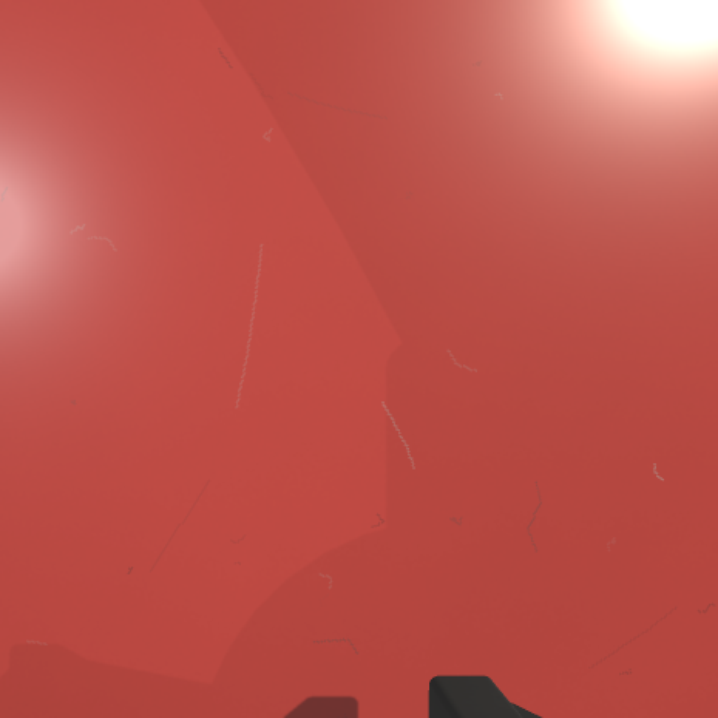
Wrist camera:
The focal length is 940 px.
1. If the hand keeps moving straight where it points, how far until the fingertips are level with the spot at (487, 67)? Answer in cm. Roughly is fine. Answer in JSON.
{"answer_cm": 2}
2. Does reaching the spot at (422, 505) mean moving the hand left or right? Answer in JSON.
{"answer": "right"}
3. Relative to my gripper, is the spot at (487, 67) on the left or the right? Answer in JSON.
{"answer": "right"}
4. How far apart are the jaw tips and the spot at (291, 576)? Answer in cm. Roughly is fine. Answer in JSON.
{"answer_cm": 3}
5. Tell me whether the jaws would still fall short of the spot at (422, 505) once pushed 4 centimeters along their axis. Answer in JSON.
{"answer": false}
